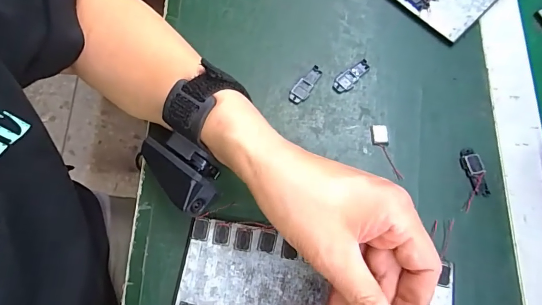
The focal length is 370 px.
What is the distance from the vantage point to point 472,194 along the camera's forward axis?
0.305 meters

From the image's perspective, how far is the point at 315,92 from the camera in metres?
0.332

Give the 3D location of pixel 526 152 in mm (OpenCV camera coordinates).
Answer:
(218, 0, 317)

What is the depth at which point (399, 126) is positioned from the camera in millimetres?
326

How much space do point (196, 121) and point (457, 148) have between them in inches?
8.75

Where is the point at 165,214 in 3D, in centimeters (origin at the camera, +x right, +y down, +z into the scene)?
(-8.4, 5.0, 29.8)

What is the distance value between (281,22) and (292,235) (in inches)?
8.91

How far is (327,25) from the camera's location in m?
0.352

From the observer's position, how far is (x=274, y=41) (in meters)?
0.348

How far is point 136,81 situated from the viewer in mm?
269

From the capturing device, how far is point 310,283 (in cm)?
27.9

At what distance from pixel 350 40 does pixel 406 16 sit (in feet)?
0.198

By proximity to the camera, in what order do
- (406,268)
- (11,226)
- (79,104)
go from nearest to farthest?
1. (406,268)
2. (11,226)
3. (79,104)

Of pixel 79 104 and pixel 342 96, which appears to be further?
pixel 79 104

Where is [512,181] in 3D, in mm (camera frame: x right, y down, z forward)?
(202, 24, 311)

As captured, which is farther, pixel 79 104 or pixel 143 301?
pixel 79 104

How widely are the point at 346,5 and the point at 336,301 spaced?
0.267 m

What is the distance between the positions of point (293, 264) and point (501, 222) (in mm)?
171

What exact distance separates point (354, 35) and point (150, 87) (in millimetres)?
196

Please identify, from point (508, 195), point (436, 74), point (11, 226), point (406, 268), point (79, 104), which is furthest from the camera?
point (79, 104)

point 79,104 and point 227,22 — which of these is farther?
point 79,104

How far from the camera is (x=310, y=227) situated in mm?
201

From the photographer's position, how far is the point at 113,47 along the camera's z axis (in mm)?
268
